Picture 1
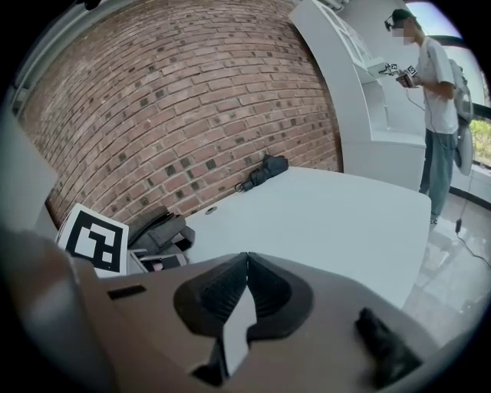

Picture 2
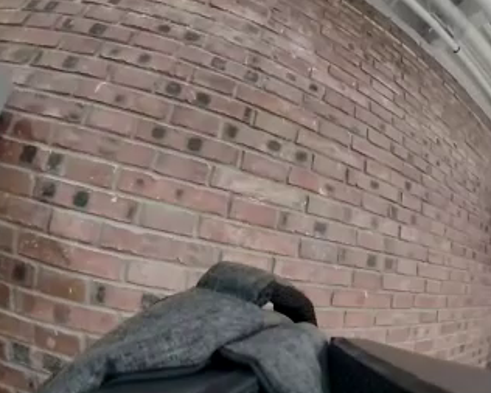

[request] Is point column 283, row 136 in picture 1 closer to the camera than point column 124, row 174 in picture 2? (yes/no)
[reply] no
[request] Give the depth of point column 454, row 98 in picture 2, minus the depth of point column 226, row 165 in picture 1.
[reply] 16.4 inches
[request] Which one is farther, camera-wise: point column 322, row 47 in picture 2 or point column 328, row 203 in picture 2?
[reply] point column 322, row 47 in picture 2
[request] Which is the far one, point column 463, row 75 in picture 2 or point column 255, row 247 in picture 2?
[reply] point column 463, row 75 in picture 2
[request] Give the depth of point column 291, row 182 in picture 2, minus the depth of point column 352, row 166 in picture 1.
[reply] -5.1 inches
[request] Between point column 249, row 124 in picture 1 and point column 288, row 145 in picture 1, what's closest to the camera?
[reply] point column 249, row 124 in picture 1
